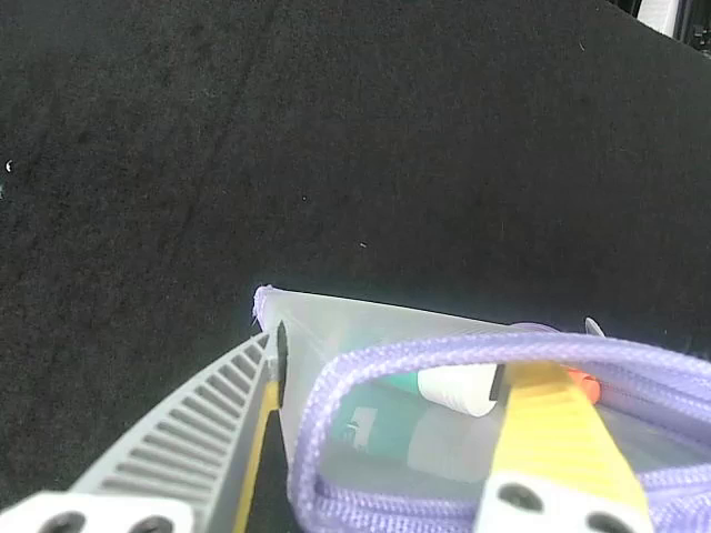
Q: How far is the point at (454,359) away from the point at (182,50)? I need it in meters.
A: 0.260 meters
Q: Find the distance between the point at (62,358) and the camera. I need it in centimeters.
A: 26.7 centimeters
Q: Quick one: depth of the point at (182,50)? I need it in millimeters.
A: 294 millimeters
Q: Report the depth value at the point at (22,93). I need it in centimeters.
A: 27.5 centimeters
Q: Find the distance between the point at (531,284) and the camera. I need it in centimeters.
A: 31.8 centimeters
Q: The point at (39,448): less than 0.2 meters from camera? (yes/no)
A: no
